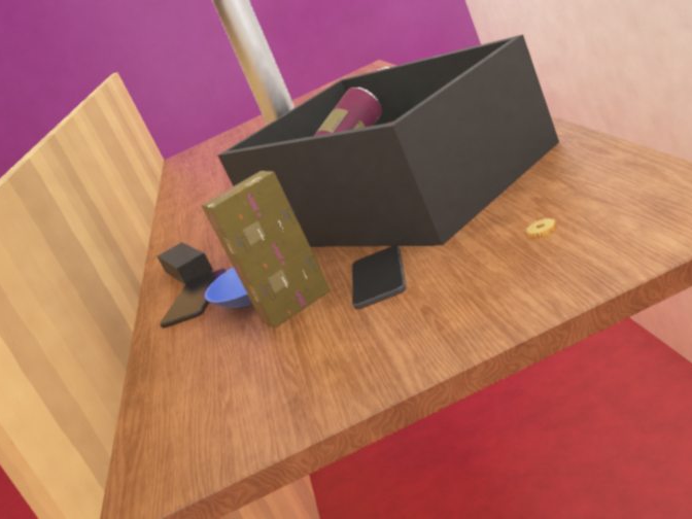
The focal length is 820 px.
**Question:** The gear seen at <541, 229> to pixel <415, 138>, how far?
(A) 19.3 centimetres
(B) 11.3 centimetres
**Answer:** A

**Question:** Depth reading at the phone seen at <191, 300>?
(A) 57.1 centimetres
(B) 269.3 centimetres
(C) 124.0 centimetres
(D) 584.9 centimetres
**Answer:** C

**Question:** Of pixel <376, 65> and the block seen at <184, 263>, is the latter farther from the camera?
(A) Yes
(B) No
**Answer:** B

